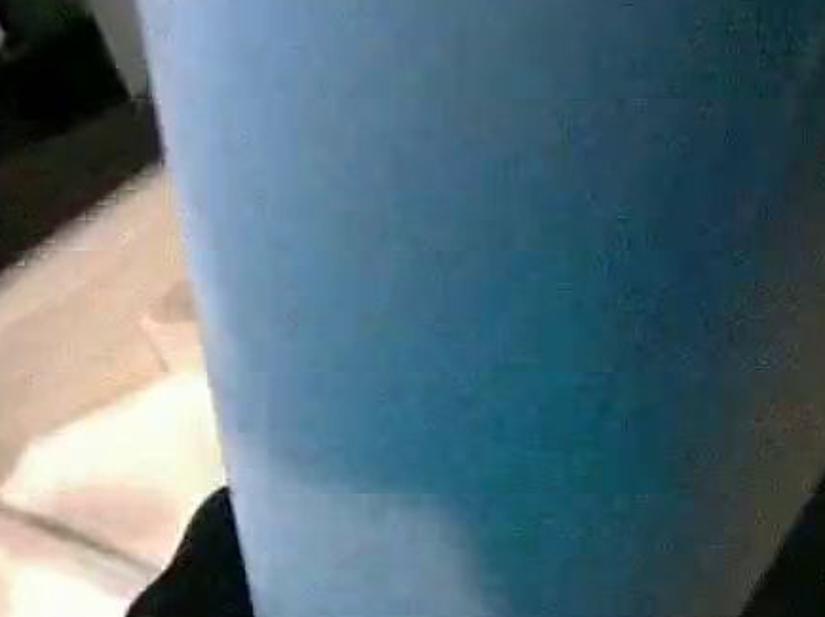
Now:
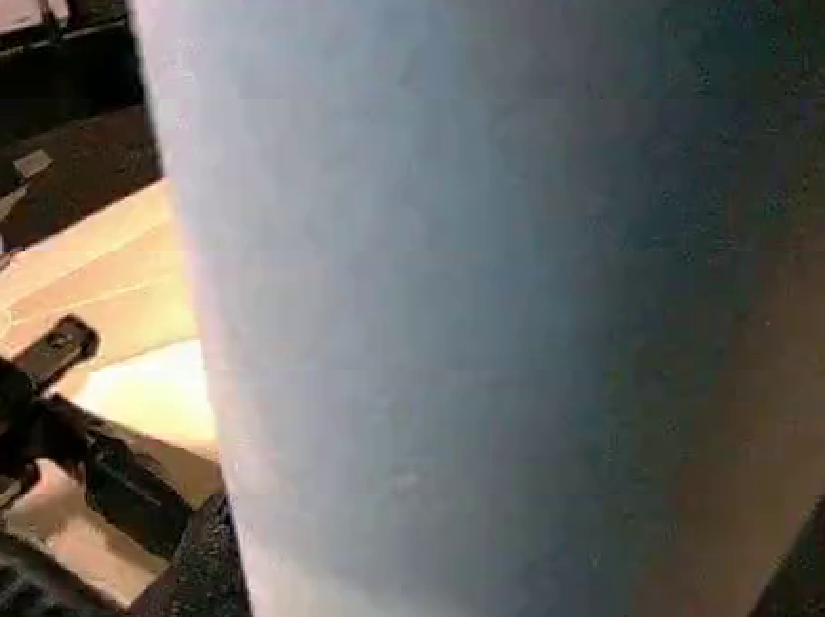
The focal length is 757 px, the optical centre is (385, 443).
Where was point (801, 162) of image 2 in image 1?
on the gripper
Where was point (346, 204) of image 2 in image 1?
out of view
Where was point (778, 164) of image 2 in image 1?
on the gripper
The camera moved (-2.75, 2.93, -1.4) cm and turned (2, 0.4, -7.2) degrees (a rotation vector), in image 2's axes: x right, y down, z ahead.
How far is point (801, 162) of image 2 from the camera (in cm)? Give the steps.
Match in image 1: it moves with the camera, so can't triangulate
Depth ~ 3.5 cm
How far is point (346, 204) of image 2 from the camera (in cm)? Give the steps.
Match in image 1: out of view, so can't triangulate
Depth ~ 4.0 cm
